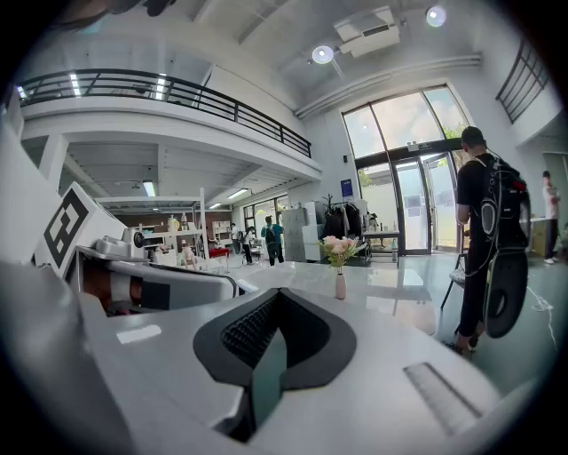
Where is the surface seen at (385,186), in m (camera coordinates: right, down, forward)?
(2.692, -0.987, 2.944)

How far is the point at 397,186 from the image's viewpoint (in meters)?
2.705

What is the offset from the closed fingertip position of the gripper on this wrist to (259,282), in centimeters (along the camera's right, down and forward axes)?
(-15.4, 35.8, 79.6)

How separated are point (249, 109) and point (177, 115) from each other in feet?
5.428

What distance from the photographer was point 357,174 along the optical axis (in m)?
3.284

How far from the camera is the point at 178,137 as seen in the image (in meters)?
1.311

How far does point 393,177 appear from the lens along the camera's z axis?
2734 millimetres

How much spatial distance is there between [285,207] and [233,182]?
83.26 inches

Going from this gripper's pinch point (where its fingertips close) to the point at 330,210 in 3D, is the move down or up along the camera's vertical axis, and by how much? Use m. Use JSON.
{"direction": "up", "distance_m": 0.386}

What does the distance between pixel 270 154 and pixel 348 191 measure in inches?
88.75

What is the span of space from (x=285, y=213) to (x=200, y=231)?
2966 millimetres

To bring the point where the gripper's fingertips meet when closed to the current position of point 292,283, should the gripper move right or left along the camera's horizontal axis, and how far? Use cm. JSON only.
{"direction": "right", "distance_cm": 7.3}

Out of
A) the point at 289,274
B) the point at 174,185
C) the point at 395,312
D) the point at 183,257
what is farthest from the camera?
the point at 174,185

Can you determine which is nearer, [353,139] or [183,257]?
[183,257]

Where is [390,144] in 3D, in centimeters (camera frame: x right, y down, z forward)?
(281.7, -206.6, 262.8)

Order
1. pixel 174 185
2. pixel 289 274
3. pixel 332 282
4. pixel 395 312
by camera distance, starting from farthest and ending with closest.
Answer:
pixel 174 185 > pixel 289 274 > pixel 332 282 > pixel 395 312

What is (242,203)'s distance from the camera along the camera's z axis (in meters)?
5.226

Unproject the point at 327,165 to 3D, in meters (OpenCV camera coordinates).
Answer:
(1.347, -1.723, 3.692)

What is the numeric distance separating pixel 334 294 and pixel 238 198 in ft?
16.452

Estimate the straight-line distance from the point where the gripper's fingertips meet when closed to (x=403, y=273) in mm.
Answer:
1063

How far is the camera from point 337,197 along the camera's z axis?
355.9 cm

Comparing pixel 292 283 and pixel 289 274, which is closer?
pixel 292 283

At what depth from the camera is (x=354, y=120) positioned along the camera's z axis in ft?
10.453

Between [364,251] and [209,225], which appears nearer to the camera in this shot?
[364,251]

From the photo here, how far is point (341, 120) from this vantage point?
326.9 cm

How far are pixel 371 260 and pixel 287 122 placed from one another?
433.2cm

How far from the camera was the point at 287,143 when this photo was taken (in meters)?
3.360
